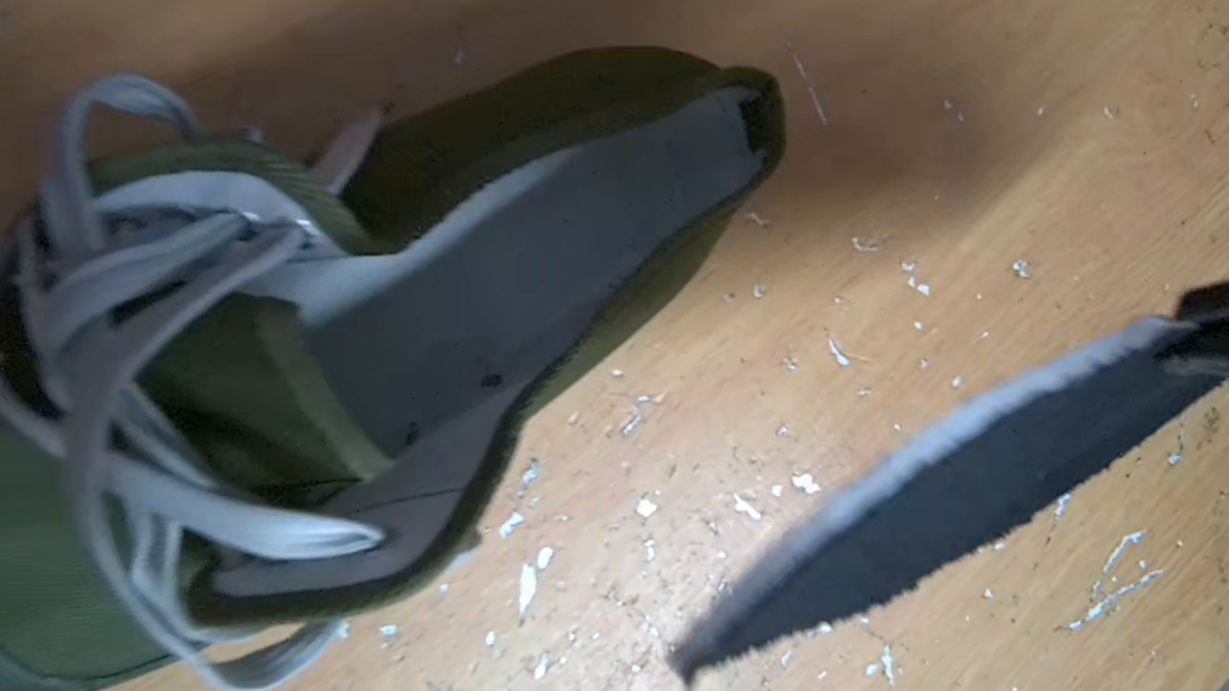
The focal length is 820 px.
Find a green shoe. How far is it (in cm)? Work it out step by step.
Pixel: (168, 447)
Opposite edges: (50, 167), (457, 552)
Size in pixels = sqrt((457 - 50)^2 + (552 - 167)^2) = 560 px
Real size: about 10.5 cm
Depth = focal length * real size / size in pixels = 820 * 10.5 / 560 = 15.4 cm
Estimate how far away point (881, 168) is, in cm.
30.4
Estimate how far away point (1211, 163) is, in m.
0.36
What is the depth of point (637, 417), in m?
0.28
